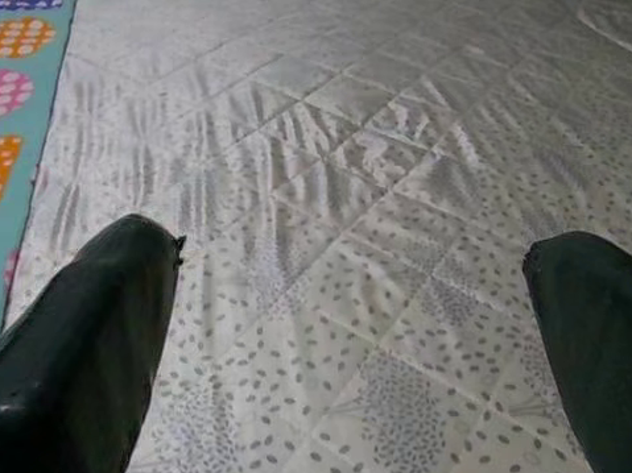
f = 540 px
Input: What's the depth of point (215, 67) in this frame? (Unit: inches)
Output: Close to 30.7 inches.
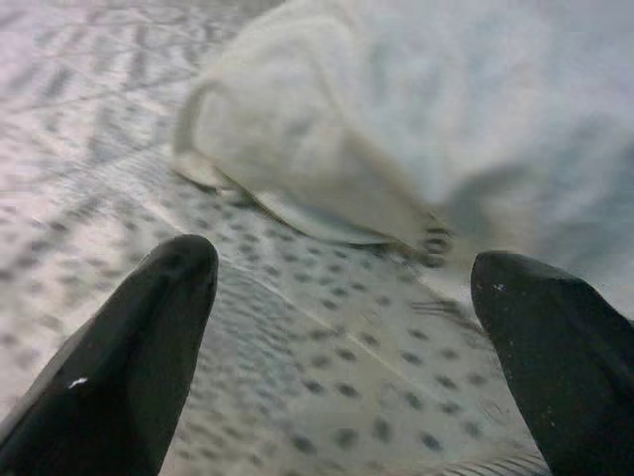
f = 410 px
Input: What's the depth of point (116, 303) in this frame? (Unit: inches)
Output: Close to 2.7 inches.
